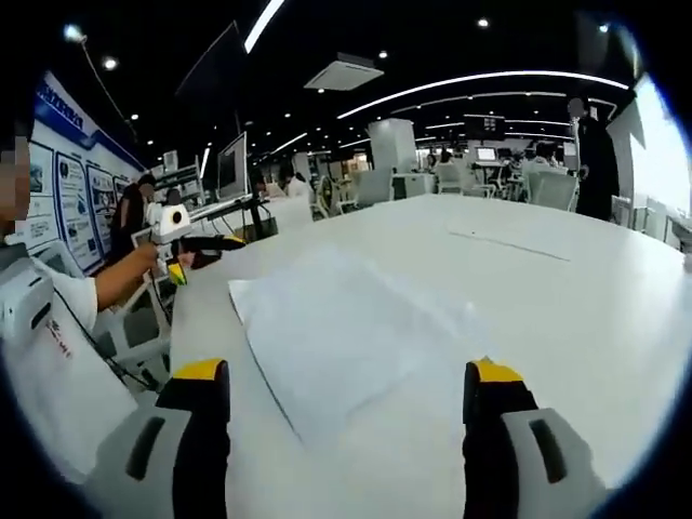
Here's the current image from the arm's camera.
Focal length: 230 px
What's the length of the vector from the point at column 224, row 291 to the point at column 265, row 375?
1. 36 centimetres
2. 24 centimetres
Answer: 2
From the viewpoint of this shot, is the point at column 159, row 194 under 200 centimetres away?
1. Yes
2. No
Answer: 2
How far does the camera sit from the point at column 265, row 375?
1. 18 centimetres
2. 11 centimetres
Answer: 1
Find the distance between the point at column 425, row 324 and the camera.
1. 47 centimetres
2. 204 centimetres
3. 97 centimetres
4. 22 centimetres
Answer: 4
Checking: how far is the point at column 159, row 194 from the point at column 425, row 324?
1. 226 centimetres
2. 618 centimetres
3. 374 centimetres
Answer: 2
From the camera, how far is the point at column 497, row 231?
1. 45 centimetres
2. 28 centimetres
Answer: 1
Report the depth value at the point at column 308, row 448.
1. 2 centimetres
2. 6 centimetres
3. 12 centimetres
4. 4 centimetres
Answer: 3
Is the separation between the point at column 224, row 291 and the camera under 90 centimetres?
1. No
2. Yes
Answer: 2
